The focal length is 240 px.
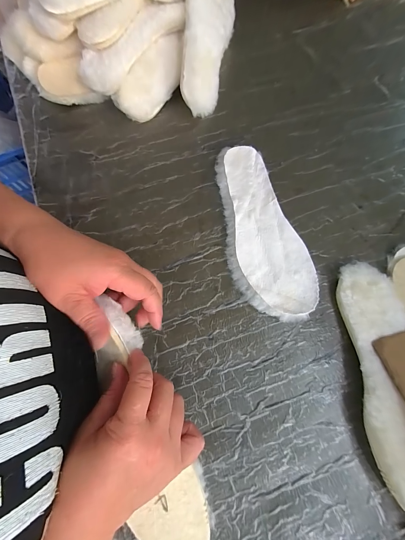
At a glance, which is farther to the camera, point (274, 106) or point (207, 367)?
point (274, 106)

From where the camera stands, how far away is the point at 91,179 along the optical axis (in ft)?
1.192

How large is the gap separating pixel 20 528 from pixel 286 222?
0.363 metres

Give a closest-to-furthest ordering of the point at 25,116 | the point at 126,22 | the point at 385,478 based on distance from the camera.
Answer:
the point at 385,478 → the point at 126,22 → the point at 25,116

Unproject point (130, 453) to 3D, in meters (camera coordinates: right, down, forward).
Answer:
(-0.051, 0.130, 0.167)

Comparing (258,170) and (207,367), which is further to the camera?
(258,170)

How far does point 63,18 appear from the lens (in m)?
0.321

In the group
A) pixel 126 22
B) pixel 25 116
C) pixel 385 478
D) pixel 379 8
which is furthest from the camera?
pixel 379 8

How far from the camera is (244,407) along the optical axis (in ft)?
0.908

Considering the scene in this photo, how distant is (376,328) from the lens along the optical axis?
0.922 feet

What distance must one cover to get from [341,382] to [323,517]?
134 mm

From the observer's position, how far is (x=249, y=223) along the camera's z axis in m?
0.329

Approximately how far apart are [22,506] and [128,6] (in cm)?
56.0

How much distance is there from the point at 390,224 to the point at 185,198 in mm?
305

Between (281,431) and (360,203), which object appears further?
(360,203)

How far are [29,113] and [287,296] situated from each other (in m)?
0.500

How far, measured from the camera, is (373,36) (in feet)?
1.504

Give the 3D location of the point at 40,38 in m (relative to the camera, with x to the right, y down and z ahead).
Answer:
(-0.237, -0.337, 0.345)

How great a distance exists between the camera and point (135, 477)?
17.1cm

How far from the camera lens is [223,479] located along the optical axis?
254 mm

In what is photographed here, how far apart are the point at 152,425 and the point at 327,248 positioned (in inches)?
12.01

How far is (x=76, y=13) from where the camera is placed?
0.325 meters

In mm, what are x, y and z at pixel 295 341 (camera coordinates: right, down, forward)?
(118, 90, 300)
